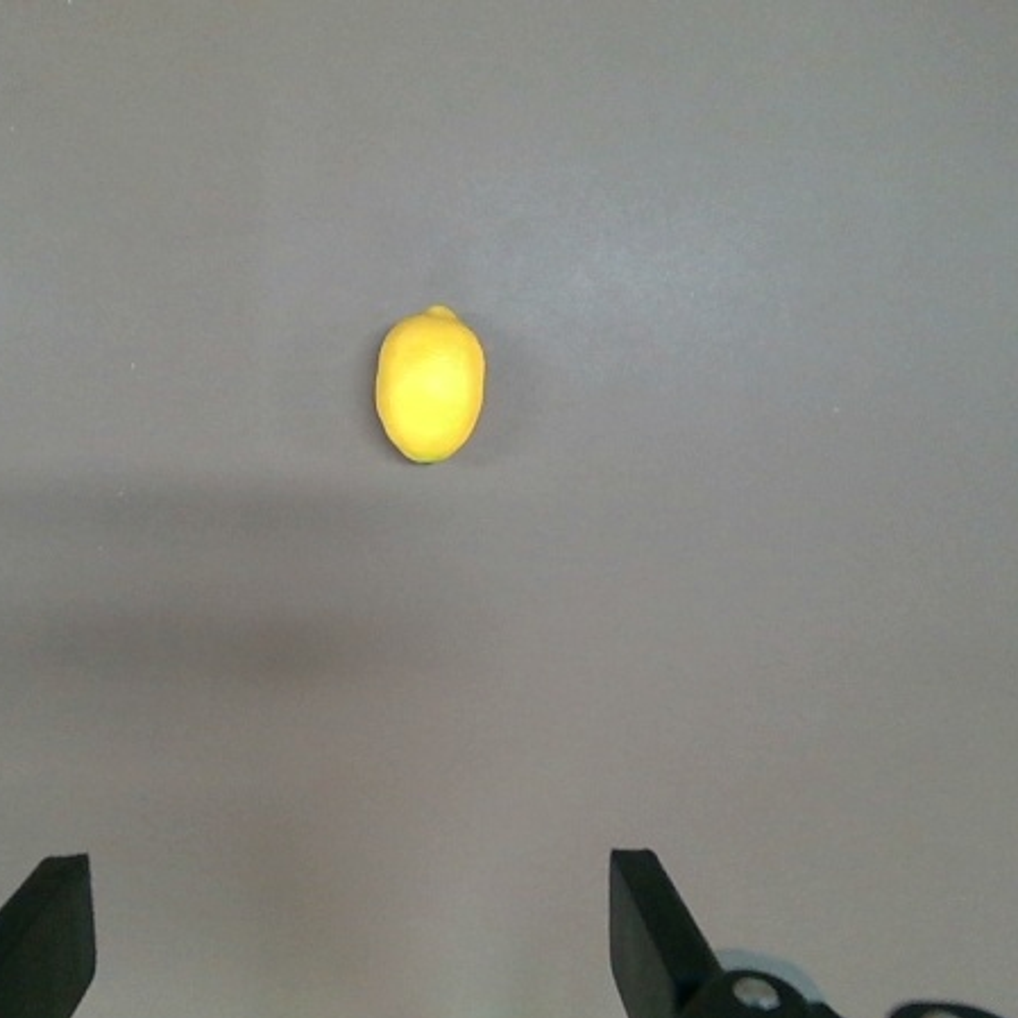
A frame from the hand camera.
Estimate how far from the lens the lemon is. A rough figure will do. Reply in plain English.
492 mm, roughly.
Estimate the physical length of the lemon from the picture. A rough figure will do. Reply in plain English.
Around 88 mm long.
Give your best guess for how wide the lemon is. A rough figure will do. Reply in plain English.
Maybe 61 mm.
